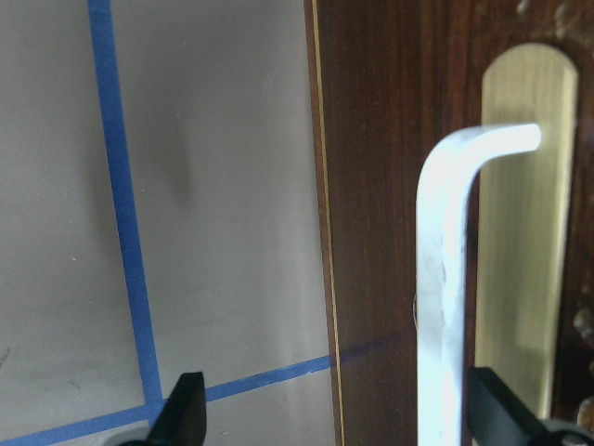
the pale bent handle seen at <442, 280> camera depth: 12 cm
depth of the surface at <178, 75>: 23 cm
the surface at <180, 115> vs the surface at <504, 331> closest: The surface at <504, 331>
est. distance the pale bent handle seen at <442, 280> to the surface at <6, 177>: 20 cm
